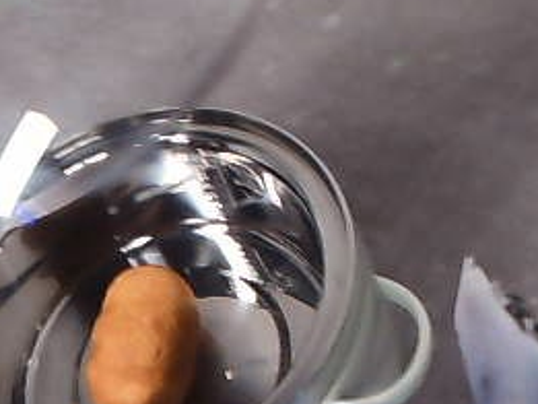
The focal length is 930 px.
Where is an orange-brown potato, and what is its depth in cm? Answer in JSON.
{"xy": [145, 328], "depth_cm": 49.4}
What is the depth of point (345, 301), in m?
0.43
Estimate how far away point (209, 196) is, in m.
0.56
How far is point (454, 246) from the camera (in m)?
0.58
